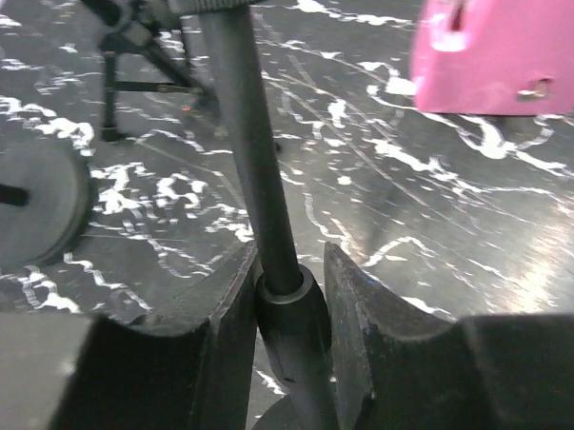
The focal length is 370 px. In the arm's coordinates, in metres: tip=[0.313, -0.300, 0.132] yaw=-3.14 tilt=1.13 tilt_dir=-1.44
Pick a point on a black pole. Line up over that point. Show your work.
Black pole: at (252, 154)
Spot straight below the gripper: (292, 250)
Offset right in the picture ≈ 0.007 m, ignoring height (the point only appears left of the landing spot because of the viewpoint)
Offset up in the picture ≈ 0.016 m
Picture right, in the arm's axes = (cos(yaw), sin(yaw)) = (cos(-3.14), sin(-3.14)) = (-1.000, -0.002)
Picture up, in the arm's axes = (-sin(yaw), cos(yaw)) = (0.002, -1.000)
Move = offset right * picture right + offset up * picture up = 0.007 * (-1.000, -0.002) + 0.016 * (0.002, -1.000) = (-0.007, -0.016) m
New position = tip + move = (0.313, -0.300) + (-0.007, -0.016) = (0.306, -0.316) m
Distance to move = sqrt((-0.007)^2 + (-0.016)^2) = 0.017 m
Already lined up (within 0.02 m)? 0.017 < 0.02, so yes
